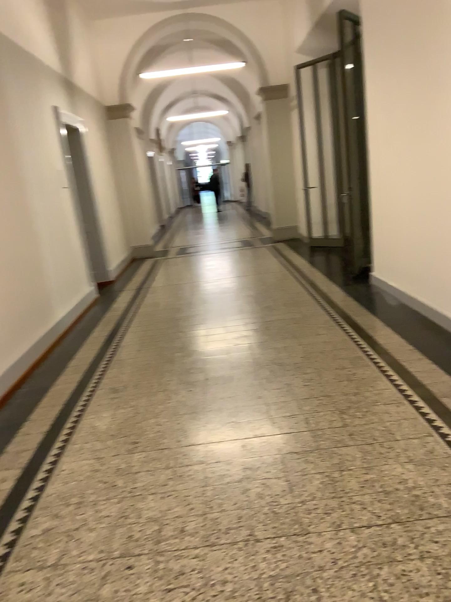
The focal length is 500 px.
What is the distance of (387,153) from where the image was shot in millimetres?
4844

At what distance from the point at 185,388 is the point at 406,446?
161cm

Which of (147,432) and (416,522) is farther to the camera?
(147,432)

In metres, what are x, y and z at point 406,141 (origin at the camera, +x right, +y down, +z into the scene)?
(1.59, -1.39, 4.42)

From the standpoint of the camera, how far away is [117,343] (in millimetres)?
4727

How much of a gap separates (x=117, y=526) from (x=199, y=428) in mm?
872

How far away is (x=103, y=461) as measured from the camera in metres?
2.75

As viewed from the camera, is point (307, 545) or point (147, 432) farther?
point (147, 432)

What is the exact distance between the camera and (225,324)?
4934mm

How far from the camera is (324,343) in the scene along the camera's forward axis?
4145 mm

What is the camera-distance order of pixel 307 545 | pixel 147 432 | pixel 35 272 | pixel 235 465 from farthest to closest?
pixel 35 272
pixel 147 432
pixel 235 465
pixel 307 545

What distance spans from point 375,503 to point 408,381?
1268 millimetres

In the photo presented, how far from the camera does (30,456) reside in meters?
2.89

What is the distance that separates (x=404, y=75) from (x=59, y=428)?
396 centimetres

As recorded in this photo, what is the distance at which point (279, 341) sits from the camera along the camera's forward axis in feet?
14.2

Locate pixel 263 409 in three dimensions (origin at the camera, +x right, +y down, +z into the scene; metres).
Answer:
(0.23, 0.69, 3.13)

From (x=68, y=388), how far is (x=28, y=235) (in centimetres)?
165

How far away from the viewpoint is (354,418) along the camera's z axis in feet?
9.41

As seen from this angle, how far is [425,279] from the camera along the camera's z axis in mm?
4508

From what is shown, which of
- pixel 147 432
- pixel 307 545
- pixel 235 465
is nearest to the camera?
pixel 307 545

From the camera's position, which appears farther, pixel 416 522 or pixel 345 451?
pixel 345 451

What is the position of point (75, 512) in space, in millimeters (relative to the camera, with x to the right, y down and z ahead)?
(-707, 997, 2344)

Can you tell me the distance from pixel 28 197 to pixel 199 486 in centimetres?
342
